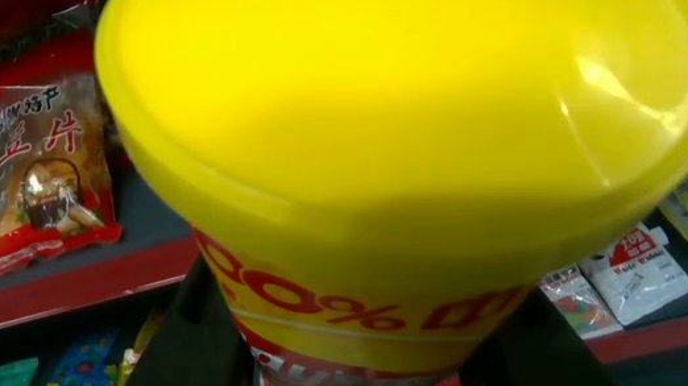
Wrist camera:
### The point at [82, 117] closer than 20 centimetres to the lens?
nope

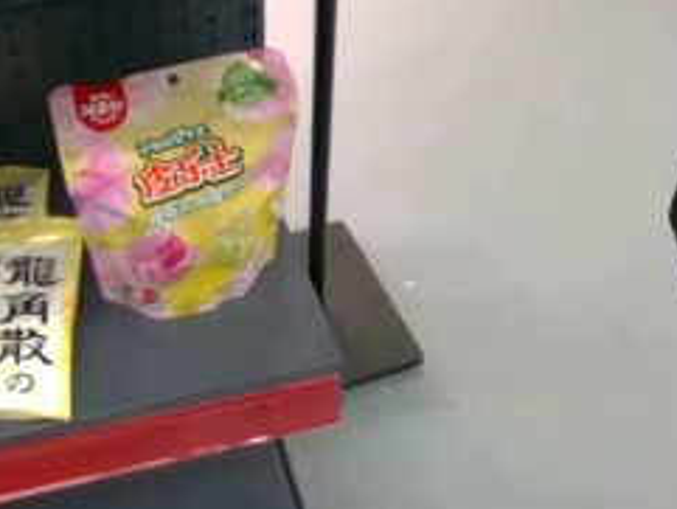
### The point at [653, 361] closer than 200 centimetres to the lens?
yep

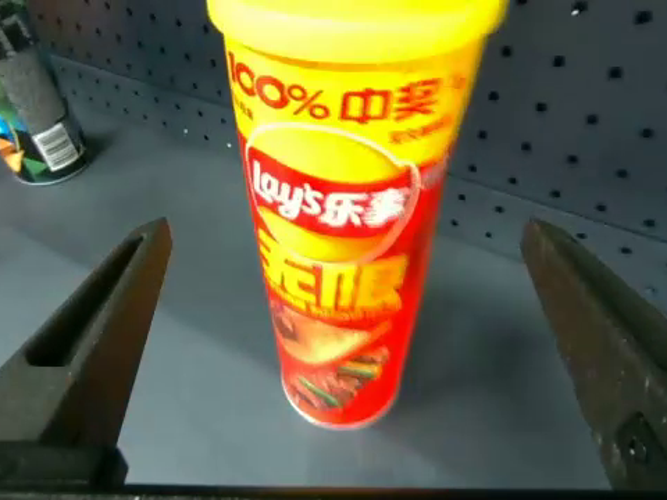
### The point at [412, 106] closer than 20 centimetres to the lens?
yep

